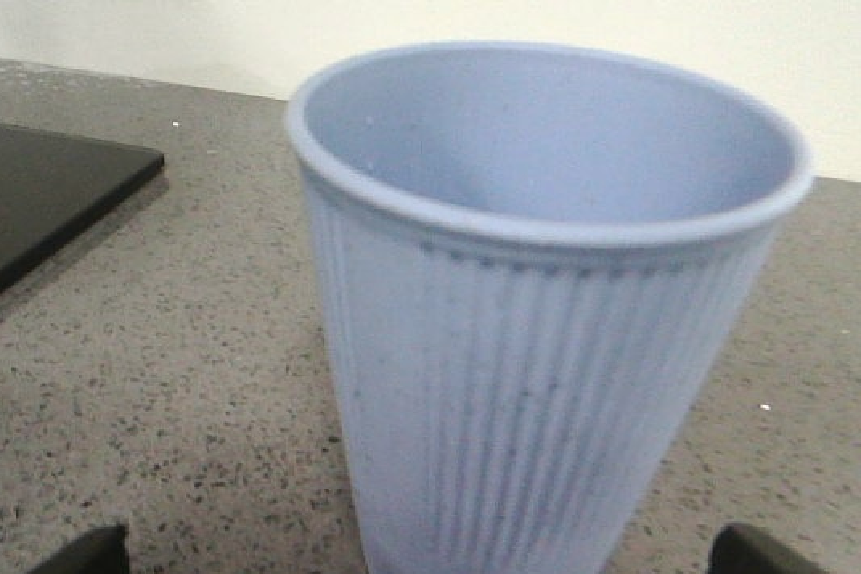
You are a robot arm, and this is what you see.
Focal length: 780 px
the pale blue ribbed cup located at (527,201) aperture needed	0.07m
